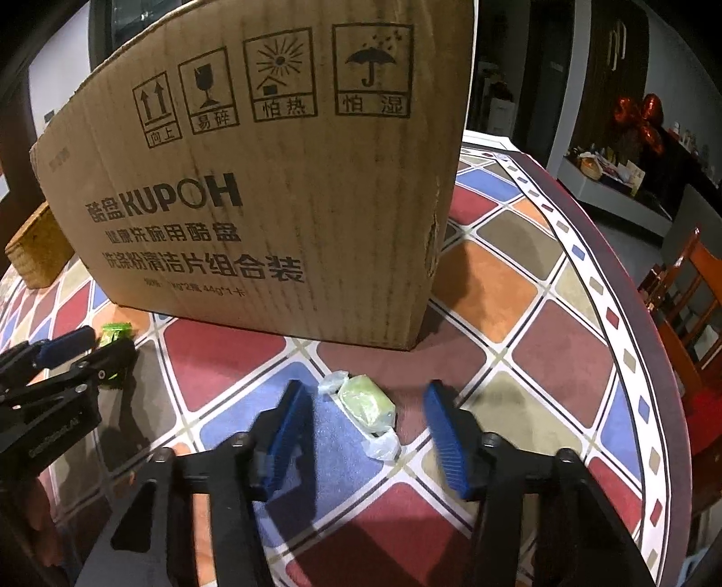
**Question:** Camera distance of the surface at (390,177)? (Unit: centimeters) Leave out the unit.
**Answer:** 6.5

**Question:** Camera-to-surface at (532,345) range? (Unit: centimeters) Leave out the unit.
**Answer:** 13.9

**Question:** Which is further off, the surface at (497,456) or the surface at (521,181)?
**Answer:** surface at (521,181)

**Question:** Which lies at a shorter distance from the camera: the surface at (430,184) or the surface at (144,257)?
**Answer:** surface at (430,184)

